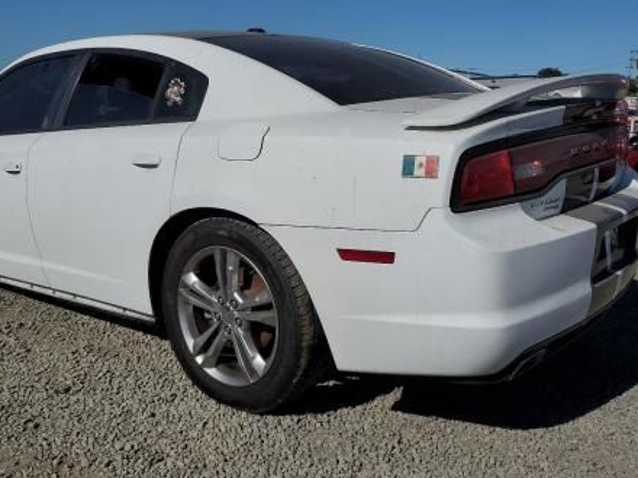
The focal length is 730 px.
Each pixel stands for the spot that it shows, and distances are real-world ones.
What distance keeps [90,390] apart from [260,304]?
2.92 feet

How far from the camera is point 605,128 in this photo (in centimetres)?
303

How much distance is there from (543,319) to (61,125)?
7.69 feet

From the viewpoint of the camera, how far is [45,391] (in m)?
3.03

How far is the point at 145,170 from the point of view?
2.98m

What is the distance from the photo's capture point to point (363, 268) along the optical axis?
96.8 inches

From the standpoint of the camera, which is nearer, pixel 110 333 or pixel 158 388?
pixel 158 388

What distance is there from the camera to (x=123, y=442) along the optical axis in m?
2.65

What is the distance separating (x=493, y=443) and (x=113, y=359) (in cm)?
171

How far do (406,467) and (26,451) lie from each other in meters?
1.33

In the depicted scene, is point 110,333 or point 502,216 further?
point 110,333

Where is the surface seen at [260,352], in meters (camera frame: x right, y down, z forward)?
(-0.23, 0.44, 2.86)

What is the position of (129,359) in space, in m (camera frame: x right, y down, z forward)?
(-0.88, 0.56, 3.38)

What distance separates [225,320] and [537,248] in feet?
3.93

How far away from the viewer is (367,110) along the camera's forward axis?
2.72m

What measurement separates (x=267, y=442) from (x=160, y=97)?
4.93ft

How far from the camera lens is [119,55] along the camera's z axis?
3.33m

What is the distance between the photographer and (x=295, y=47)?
3419 mm

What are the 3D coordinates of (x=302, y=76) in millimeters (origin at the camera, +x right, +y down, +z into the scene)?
(-69, -667, 2973)

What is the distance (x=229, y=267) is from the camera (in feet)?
9.20

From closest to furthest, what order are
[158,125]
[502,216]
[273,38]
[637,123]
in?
1. [502,216]
2. [158,125]
3. [273,38]
4. [637,123]

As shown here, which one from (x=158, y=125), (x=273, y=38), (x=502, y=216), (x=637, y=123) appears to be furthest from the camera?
(x=637, y=123)
